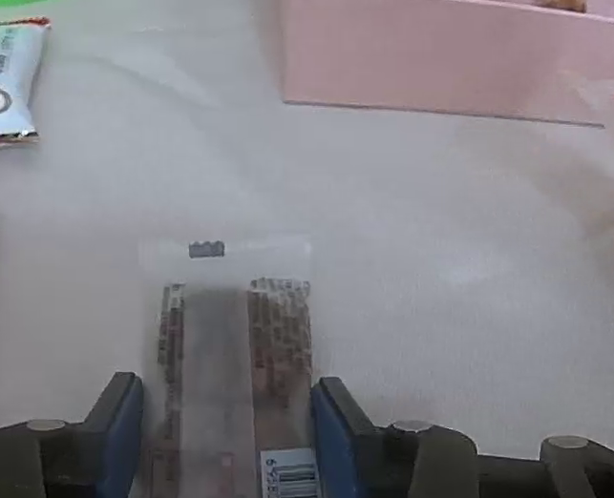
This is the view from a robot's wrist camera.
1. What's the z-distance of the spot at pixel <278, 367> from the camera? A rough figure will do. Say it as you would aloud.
one hundred seventy-five millimetres
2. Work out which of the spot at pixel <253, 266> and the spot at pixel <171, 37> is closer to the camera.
the spot at pixel <253, 266>
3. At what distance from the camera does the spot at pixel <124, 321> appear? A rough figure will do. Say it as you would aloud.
one hundred eighty-four millimetres
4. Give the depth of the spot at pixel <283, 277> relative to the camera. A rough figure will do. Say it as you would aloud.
two hundred one millimetres
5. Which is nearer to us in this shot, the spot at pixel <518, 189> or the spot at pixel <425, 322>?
the spot at pixel <425, 322>
